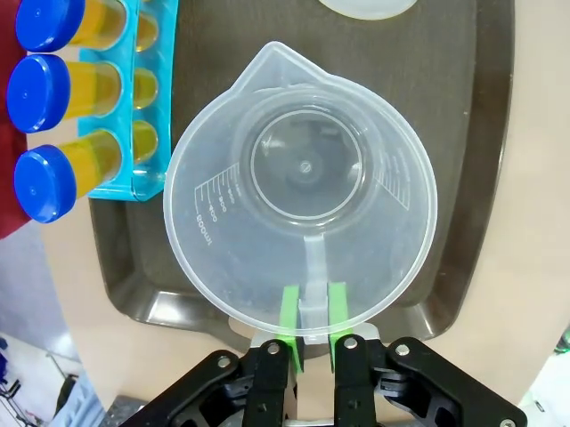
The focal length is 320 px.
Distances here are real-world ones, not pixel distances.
Input: Could you work out the distance between the spot at pixel (186, 205) and the spot at pixel (66, 357)?
Output: 2.225 m
Input: Which has the lower depth value, the spot at pixel (322, 28) or the spot at pixel (66, 357)?
Output: the spot at pixel (322, 28)
Input: The spot at pixel (88, 399) and the spot at pixel (415, 60): which is further from the camera?
Output: the spot at pixel (88, 399)
